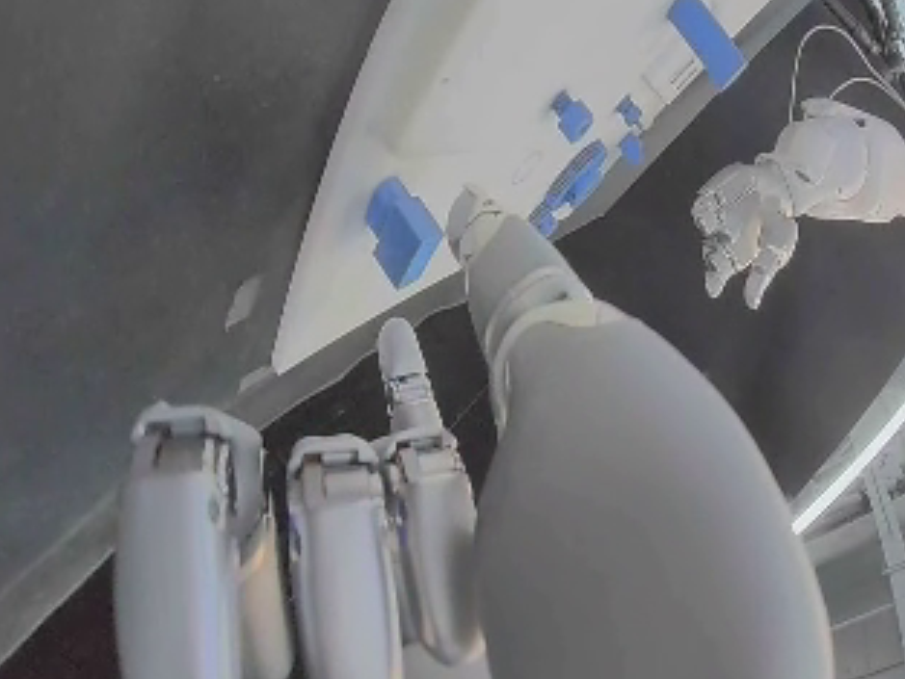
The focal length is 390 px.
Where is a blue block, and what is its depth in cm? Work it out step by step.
Location: (406, 229)
Endpoints: (377, 246), (427, 212)
Size in the image = sqrt((427 - 377)^2 + (246 - 212)^2) = 60 px
Physical size: about 2.0 cm
Distance = focal length * physical size / size in the image = 390 * 2.0 / 60 = 13.0 cm
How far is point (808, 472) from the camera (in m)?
1.104
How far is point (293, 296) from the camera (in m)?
0.133
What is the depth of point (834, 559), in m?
1.962
